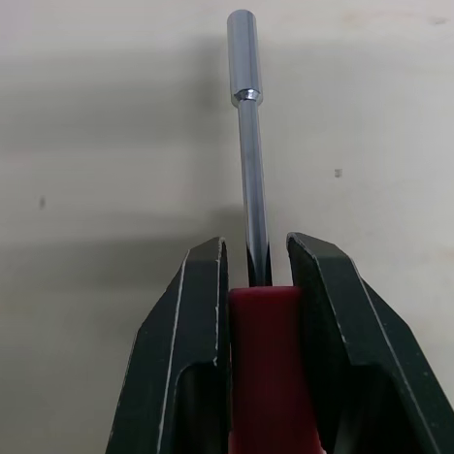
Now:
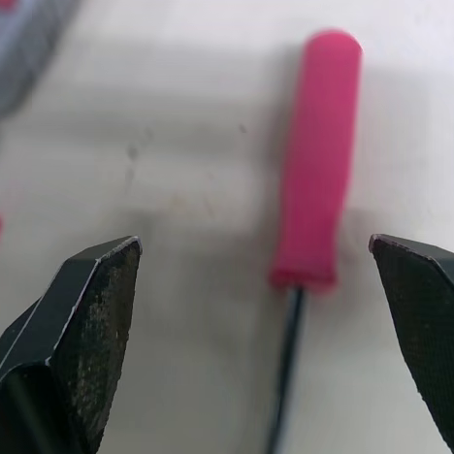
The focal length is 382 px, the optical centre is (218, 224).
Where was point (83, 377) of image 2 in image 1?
on the gripper
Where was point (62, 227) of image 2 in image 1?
out of view
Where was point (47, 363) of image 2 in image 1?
on the gripper
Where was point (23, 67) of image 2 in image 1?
out of view
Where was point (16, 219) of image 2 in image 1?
out of view
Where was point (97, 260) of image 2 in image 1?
on the gripper
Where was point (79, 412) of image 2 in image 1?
on the gripper
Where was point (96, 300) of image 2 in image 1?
on the gripper
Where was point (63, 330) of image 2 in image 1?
on the gripper
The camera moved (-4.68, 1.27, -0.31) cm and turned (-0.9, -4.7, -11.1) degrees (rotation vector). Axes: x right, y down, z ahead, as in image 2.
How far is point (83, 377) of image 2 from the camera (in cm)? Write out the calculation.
Same point in image 1: it moves with the camera, so can't triangulate
Depth ~ 6.3 cm
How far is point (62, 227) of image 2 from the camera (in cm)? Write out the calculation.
Same point in image 1: out of view, so can't triangulate
Depth ~ 12.0 cm
